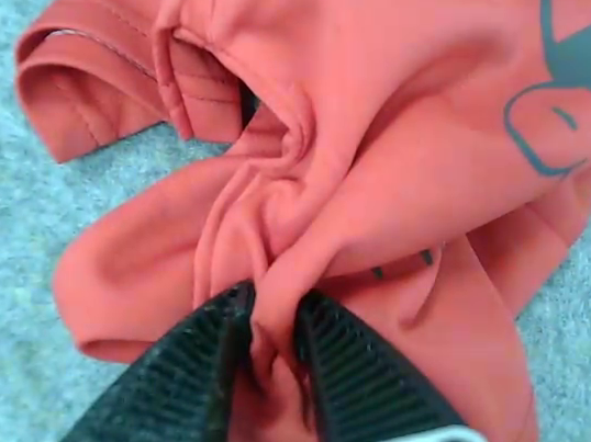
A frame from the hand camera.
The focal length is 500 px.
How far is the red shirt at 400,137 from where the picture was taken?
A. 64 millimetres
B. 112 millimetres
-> B.
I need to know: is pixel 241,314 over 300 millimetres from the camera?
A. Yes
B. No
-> B.
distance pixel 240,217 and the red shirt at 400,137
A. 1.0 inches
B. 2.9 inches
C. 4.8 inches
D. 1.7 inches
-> D.
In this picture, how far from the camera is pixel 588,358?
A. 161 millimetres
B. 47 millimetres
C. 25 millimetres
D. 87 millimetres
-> A.
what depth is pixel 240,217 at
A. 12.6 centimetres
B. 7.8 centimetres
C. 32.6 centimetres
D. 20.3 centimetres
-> A.
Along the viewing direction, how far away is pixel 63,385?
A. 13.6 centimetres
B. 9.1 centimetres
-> A.
